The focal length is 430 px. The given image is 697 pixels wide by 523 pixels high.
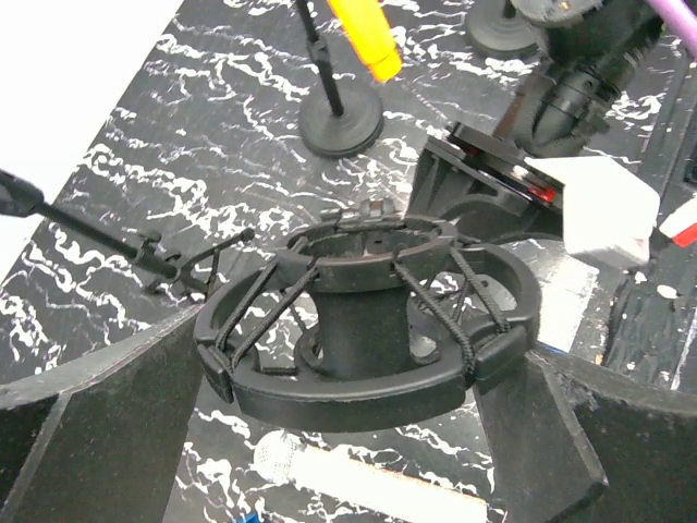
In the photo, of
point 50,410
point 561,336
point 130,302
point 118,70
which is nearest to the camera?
point 50,410

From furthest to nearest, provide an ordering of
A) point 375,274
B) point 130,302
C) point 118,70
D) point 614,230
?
point 118,70 → point 130,302 → point 614,230 → point 375,274

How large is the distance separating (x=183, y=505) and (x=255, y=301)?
242 mm

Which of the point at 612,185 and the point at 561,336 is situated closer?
the point at 612,185

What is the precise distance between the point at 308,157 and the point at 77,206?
1.130ft

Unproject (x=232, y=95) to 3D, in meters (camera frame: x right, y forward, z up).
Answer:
(-0.157, 0.616, 0.246)

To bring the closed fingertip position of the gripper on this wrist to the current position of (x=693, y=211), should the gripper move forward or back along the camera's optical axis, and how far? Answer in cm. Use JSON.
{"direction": "forward", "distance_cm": 6.2}

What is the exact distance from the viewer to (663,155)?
1.606 ft

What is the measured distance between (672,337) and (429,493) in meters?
0.299

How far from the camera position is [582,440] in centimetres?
7.7

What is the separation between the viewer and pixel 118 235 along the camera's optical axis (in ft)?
1.919

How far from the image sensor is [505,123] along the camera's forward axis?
28.8 centimetres

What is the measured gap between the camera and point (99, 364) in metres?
0.091

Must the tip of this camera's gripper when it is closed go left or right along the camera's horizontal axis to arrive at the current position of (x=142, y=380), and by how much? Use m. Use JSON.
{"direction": "left", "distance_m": 0.044}

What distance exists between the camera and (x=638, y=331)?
447 millimetres

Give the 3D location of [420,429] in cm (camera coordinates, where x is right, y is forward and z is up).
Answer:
(8.6, 45.5, -17.6)

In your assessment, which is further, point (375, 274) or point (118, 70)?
point (118, 70)

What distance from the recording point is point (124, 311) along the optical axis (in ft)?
1.813

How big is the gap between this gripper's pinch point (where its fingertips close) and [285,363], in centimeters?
36.8

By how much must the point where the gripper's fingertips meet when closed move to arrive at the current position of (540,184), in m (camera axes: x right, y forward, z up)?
(0.122, 0.105, 0.066)

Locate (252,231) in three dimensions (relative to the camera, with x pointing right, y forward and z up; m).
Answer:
(-0.113, 0.544, 0.043)

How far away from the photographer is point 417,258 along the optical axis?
0.110 meters

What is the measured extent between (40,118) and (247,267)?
0.349 metres

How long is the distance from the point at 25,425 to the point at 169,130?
631 mm

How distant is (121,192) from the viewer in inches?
23.76

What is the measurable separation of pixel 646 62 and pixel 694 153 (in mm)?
132

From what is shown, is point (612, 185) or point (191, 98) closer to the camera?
point (612, 185)
